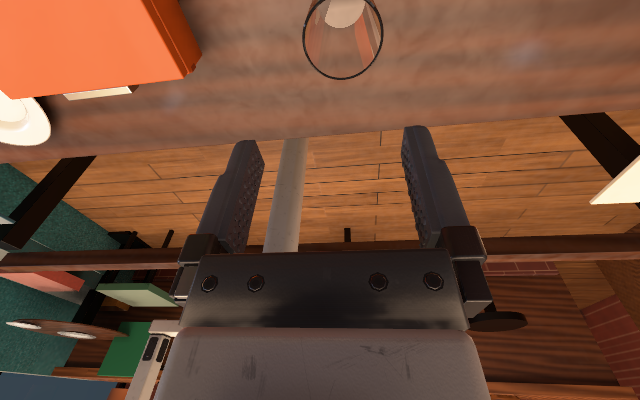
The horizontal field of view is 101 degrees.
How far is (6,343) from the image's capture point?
1.988 meters

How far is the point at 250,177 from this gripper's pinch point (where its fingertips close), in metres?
0.040

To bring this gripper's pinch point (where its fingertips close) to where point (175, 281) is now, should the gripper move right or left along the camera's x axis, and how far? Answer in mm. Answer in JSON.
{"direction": "left", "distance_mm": 49}

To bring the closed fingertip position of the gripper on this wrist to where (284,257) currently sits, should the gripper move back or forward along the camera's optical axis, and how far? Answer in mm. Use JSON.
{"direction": "back", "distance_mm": 55}

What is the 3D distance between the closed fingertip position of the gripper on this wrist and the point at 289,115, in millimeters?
258

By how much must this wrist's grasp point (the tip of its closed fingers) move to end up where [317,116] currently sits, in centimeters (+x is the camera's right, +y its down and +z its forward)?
(-0.8, -9.0, 23.6)

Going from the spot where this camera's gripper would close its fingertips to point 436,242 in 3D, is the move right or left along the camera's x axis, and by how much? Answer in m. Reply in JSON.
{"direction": "right", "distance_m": 0.034}

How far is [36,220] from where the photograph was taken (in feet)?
3.415

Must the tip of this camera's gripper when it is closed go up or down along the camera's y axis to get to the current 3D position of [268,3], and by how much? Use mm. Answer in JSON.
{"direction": "up", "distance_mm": 170}

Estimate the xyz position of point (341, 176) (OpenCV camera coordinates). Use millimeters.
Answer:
(131, -144, 1608)

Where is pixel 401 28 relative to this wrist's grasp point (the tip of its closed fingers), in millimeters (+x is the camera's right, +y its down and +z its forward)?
(81, -154, 148)

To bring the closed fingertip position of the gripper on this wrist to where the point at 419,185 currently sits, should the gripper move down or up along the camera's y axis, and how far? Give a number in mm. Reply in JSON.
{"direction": "down", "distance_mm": 21}

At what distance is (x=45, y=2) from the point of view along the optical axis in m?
0.220

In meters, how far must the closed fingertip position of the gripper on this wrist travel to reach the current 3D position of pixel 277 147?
1.364

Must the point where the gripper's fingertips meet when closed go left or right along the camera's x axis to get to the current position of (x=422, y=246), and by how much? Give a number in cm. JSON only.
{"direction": "right", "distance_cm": 3.2}

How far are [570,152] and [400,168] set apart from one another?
87.1 centimetres

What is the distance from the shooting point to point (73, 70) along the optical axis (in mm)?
264

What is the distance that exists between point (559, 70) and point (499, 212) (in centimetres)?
183.0

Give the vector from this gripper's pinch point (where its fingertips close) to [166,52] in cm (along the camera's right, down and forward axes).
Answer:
(-14.8, -11.3, 11.9)

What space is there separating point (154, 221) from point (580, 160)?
2851mm
